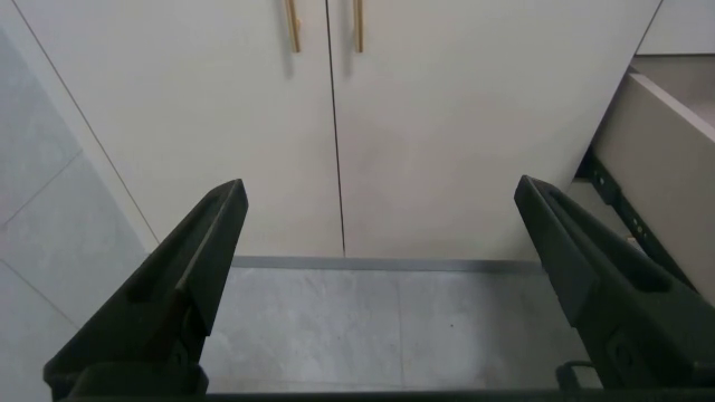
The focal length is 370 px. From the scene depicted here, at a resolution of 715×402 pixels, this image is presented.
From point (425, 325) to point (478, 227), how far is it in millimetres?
239

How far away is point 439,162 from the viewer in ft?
1.887

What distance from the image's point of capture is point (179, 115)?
52.7cm

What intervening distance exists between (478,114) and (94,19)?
1.643 feet

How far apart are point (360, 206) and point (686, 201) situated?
1.424 feet

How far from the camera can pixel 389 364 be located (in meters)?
0.705

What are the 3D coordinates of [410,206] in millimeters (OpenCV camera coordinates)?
(95, 1, 646)

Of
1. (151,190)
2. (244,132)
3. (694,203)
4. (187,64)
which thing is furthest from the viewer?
(151,190)

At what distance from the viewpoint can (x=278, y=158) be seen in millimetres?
578

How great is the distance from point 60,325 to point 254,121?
42.7 cm

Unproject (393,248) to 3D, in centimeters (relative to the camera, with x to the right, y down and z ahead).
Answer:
(7.4, 8.5, 72.9)

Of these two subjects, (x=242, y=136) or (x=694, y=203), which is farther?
(x=242, y=136)

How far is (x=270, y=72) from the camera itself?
47.9 centimetres

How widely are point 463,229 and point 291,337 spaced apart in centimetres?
40.8

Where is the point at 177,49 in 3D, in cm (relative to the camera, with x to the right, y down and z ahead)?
(-22.6, -19.7, 46.1)

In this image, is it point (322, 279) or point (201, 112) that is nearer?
point (201, 112)

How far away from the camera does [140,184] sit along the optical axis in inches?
24.37

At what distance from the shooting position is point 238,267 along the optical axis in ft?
2.893

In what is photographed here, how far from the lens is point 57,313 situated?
0.547m

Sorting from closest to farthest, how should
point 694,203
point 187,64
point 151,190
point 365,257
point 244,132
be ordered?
1. point 694,203
2. point 187,64
3. point 244,132
4. point 151,190
5. point 365,257

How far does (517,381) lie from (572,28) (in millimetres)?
590

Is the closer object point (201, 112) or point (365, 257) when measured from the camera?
point (201, 112)

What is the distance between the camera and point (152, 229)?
0.699 meters
